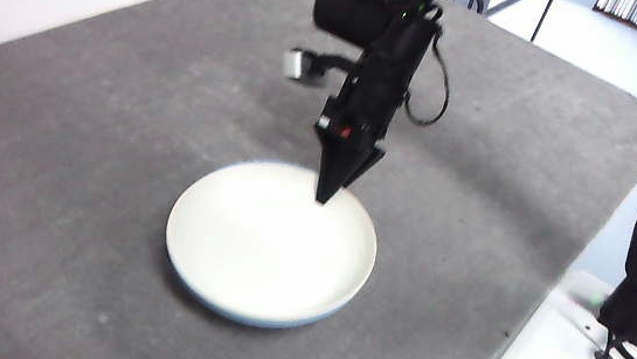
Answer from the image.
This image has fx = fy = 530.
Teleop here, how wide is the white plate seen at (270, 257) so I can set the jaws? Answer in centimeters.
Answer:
21.7 cm
